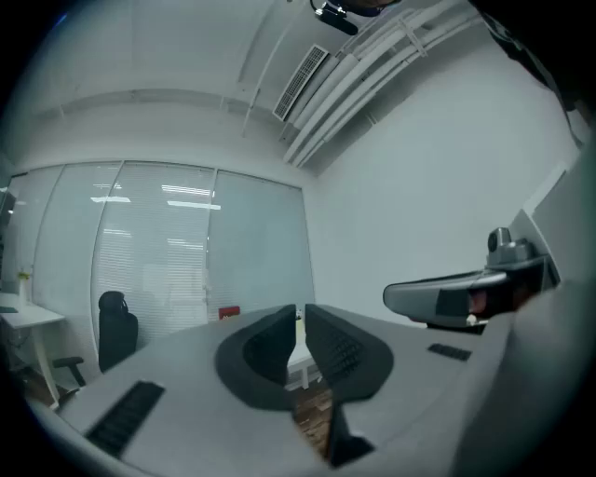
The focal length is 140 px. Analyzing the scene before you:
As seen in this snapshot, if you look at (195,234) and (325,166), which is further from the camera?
(325,166)

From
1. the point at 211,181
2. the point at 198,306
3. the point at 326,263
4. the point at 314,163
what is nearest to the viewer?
the point at 198,306

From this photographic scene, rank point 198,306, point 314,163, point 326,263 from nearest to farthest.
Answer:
point 198,306, point 326,263, point 314,163

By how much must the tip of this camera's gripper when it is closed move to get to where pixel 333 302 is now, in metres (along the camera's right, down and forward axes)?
(0.390, 0.690, 1.386)

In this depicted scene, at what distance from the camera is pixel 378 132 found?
119.2 cm

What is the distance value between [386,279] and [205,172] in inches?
79.03

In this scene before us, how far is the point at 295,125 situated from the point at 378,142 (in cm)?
95.2

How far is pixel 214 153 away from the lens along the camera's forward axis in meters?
1.324

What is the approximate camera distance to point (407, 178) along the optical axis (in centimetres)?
95.8

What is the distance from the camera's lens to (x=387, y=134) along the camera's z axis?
1099 mm

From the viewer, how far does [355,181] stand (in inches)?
56.81

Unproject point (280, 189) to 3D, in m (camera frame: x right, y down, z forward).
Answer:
(-0.224, -0.592, 1.676)

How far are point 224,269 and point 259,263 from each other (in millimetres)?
318

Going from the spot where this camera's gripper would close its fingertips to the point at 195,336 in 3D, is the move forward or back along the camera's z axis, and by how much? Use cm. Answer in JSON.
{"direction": "back", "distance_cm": 6.1}

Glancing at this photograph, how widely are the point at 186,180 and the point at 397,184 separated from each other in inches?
77.24

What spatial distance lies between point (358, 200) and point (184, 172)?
1.812 meters

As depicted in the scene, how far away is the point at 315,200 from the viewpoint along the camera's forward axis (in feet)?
6.266

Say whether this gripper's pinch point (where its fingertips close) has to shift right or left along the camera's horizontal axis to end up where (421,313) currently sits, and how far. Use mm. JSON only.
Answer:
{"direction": "right", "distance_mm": 79}

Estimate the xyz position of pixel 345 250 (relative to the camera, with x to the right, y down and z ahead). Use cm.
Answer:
(49.8, 13.9, 147.4)

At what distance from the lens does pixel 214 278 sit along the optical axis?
1048 millimetres

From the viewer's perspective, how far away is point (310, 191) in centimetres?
192.6

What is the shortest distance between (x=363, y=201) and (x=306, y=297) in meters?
1.167

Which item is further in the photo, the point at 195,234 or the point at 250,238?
the point at 250,238

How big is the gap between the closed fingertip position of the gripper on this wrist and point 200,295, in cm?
122.6

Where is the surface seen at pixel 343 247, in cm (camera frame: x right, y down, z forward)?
(48.5, 11.0, 149.8)

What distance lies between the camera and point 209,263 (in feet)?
3.467

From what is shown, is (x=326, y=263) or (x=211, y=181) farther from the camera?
(x=326, y=263)
